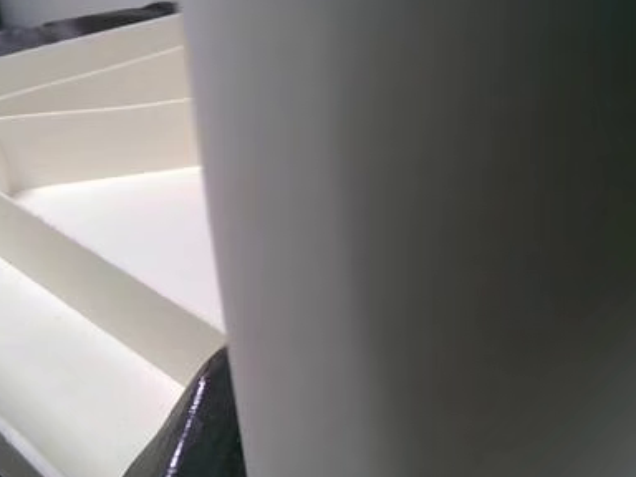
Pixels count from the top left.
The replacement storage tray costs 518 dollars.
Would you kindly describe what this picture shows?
A large, smooth grey surface, partly in dark shadow, fills the right side at close range, with off-white, low-walled compartments and a shiny black object behind it on the left.
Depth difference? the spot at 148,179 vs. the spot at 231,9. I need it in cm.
23.5
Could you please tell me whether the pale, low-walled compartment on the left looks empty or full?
Mostly empty
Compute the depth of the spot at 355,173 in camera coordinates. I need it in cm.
4.7
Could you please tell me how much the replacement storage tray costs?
518 dollars
